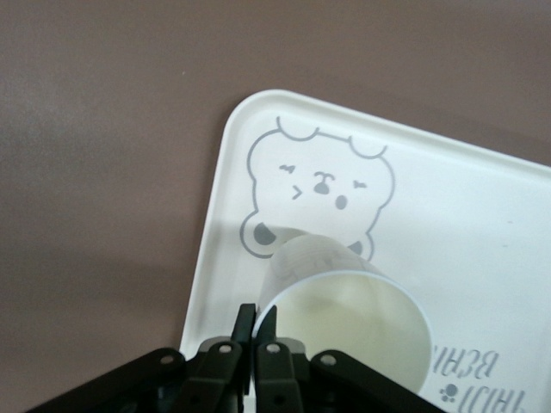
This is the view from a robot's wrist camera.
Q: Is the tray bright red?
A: No, the tray is white.
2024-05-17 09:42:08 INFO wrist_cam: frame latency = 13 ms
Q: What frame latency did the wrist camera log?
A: The logged frame latency was 13 ms.
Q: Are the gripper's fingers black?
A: Yes, the gripper's fingers are black.
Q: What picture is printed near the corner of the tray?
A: A grey outline of a cartoon bear
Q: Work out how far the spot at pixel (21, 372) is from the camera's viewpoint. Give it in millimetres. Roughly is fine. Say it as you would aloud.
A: one hundred ninety-five millimetres
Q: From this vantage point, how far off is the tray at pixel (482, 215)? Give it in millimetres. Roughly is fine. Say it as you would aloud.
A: two hundred forty-six millimetres
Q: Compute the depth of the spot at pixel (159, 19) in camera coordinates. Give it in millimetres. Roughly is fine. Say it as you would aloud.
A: one hundred ninety-four millimetres
